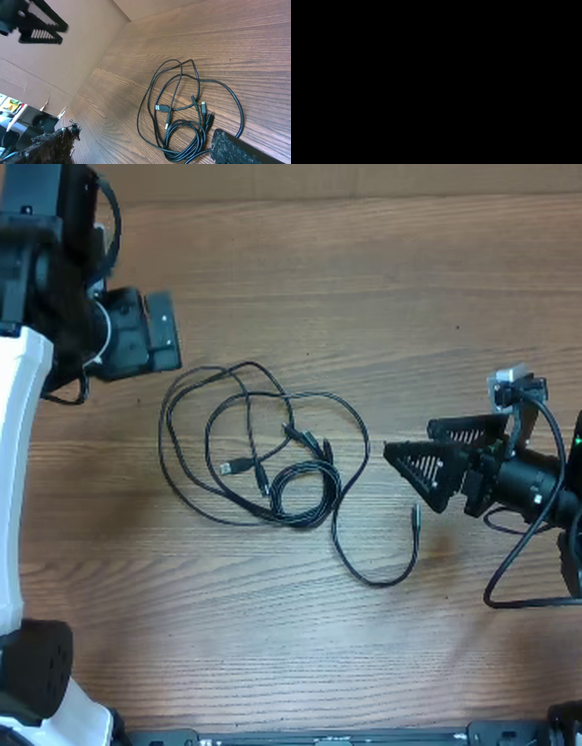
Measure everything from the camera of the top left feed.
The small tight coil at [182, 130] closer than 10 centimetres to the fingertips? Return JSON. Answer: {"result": false}
